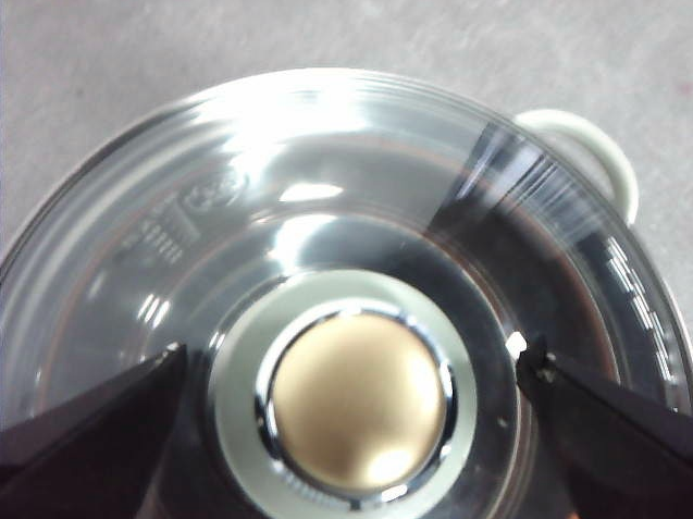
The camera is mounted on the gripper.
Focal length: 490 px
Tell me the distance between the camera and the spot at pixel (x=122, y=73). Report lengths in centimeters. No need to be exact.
The spot at pixel (x=122, y=73) lies at roughly 34 cm from the camera.
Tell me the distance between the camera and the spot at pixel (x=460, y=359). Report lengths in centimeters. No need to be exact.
The spot at pixel (x=460, y=359) lies at roughly 13 cm from the camera.
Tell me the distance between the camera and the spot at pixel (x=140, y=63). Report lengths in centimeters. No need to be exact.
The spot at pixel (x=140, y=63) lies at roughly 34 cm from the camera.
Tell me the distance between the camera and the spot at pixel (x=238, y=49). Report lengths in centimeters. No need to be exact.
The spot at pixel (x=238, y=49) lies at roughly 35 cm from the camera.
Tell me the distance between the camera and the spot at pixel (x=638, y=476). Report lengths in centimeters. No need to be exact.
The spot at pixel (x=638, y=476) lies at roughly 9 cm from the camera.
